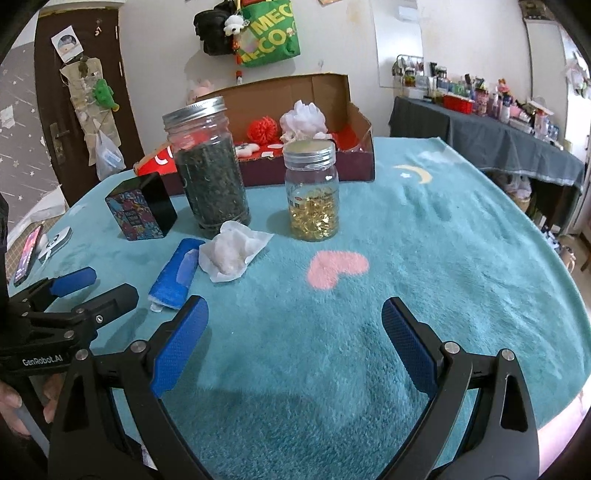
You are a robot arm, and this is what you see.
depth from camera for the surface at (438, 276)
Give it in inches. 5.7 in
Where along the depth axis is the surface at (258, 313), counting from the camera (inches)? 5.7 in
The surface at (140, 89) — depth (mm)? 1146 mm
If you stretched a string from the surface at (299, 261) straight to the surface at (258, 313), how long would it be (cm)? 5.4 cm
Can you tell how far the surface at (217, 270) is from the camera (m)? 0.170 m
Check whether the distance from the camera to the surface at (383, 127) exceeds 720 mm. yes
